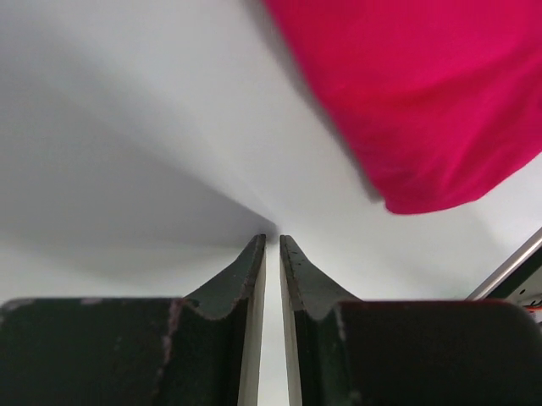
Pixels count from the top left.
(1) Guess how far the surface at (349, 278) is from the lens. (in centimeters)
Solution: About 19.3 centimeters.
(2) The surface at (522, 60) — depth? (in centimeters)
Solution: About 12.0 centimeters.
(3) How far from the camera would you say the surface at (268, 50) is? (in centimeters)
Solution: About 11.2 centimeters.
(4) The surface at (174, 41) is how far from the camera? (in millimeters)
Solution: About 101 millimeters.
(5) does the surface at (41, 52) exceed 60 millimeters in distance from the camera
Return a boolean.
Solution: True
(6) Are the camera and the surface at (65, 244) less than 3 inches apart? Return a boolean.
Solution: False
